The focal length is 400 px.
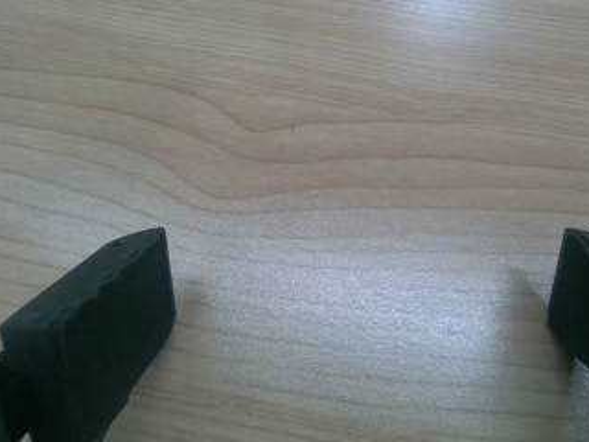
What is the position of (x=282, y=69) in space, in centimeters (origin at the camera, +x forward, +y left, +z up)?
(13.6, 0.4, 5.1)

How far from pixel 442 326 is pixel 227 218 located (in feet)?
0.208

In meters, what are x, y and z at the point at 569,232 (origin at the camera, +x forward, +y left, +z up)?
(0.075, -0.055, -0.002)

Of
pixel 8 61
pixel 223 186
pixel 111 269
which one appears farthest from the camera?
pixel 8 61

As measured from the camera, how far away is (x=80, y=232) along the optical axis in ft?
0.375

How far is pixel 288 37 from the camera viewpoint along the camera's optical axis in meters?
0.142

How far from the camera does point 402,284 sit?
10.1 centimetres

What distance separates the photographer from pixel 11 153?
128 mm

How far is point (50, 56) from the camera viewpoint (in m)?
0.146

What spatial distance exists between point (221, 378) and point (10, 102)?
0.115m

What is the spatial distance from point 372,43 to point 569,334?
0.357 feet

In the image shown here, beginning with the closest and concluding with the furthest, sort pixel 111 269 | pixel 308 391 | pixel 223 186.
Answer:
1. pixel 111 269
2. pixel 308 391
3. pixel 223 186

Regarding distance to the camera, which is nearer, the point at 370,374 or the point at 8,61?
the point at 370,374

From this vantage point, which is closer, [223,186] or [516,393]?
[516,393]

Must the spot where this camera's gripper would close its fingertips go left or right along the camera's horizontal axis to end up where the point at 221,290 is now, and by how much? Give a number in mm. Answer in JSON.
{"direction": "left", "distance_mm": 36}

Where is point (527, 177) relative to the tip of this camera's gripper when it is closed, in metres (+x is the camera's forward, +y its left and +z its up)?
(0.000, -0.050, 0.019)

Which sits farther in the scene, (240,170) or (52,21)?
(52,21)

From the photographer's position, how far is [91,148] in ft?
0.416

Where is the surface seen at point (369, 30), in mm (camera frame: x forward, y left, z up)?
(142, -27, 68)

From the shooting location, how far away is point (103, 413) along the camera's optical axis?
6.6 centimetres

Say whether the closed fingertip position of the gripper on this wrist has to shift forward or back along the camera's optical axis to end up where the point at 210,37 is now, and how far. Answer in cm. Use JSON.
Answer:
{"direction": "forward", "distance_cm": 3.4}

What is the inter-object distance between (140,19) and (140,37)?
1.0 centimetres

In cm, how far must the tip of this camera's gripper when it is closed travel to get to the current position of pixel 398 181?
2.2

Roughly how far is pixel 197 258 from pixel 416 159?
0.069 meters

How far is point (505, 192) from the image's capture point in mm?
110

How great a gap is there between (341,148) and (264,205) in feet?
0.096

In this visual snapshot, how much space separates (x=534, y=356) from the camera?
91 millimetres
